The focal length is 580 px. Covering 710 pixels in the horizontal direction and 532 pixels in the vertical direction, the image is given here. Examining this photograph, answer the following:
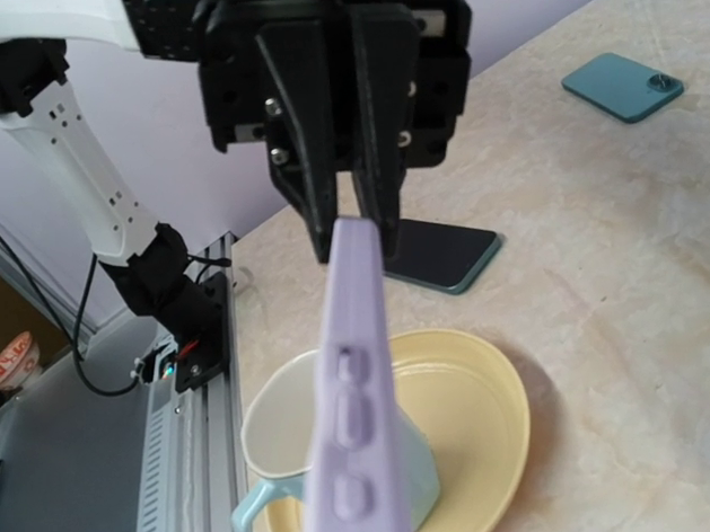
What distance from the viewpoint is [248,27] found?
0.594ft

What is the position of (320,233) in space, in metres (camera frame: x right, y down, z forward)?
(-0.009, -0.009, 0.155)

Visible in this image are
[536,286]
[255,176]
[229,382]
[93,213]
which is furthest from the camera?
[255,176]

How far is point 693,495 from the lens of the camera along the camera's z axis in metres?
0.26

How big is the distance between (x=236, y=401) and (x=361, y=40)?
438mm

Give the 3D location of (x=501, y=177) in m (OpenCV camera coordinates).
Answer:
(0.148, -0.089, 0.567)

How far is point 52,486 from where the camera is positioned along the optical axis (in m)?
0.62

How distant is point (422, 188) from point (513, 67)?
0.25 metres

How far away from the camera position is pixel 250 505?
28.5 centimetres

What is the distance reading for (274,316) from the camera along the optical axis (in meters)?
0.62

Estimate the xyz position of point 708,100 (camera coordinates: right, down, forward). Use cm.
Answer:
(32.3, -15.1, 46.7)

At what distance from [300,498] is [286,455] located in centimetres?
2.4

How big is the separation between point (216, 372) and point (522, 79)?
511 mm

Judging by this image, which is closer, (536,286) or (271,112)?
(271,112)

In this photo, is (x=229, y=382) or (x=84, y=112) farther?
(x=84, y=112)

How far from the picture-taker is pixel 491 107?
2.254 ft

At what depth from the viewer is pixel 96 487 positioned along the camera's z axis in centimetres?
56.8

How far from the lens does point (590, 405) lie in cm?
33.7

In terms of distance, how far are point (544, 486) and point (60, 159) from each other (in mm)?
460

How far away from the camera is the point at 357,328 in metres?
0.10

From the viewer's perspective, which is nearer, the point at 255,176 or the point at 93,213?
the point at 93,213

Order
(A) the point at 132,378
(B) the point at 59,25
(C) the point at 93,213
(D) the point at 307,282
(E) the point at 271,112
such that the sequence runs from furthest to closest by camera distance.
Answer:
(A) the point at 132,378 → (D) the point at 307,282 → (C) the point at 93,213 → (B) the point at 59,25 → (E) the point at 271,112

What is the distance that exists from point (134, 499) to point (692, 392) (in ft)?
1.60
